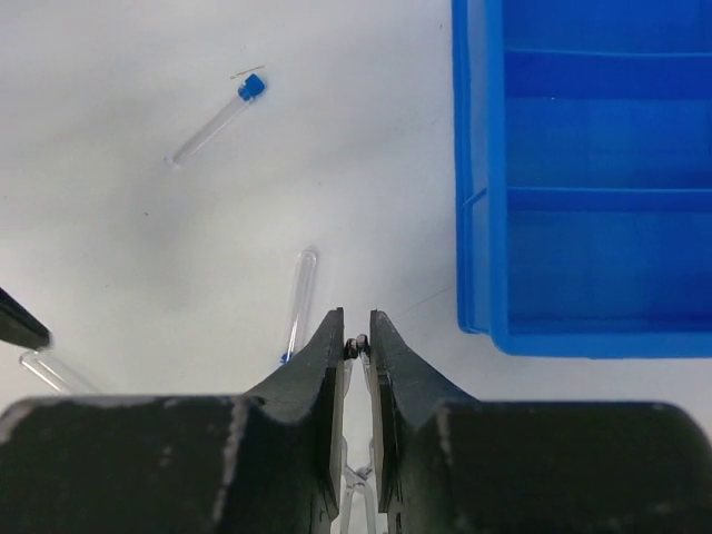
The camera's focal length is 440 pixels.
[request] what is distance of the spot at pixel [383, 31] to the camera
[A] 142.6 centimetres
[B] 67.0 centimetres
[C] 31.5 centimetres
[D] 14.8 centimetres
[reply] [C]
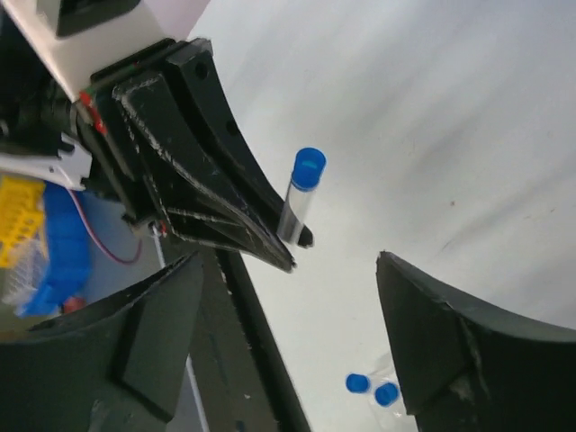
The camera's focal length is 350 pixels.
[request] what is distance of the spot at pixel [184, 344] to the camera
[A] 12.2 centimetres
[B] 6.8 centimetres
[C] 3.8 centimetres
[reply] [A]
